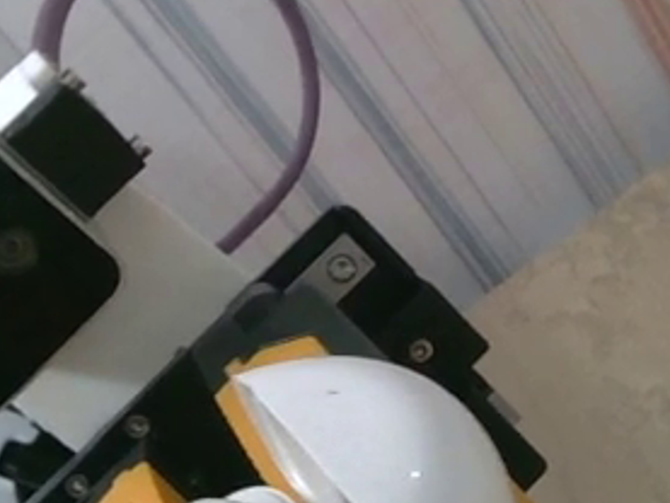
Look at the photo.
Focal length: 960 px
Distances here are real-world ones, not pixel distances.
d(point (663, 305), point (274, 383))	56.3 centimetres
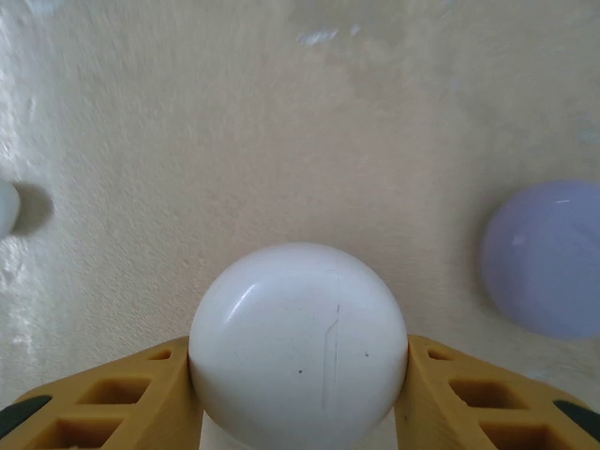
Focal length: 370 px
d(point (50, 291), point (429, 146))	12.5 centimetres
